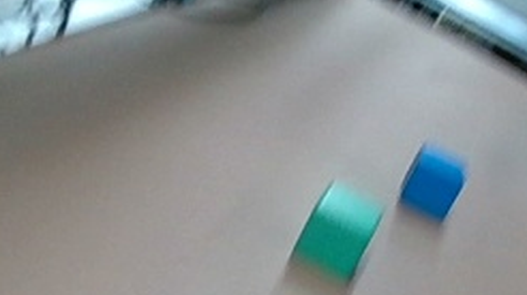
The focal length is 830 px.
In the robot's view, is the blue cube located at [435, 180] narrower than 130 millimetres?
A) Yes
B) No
A) Yes
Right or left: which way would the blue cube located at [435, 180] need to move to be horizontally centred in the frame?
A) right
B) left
B) left
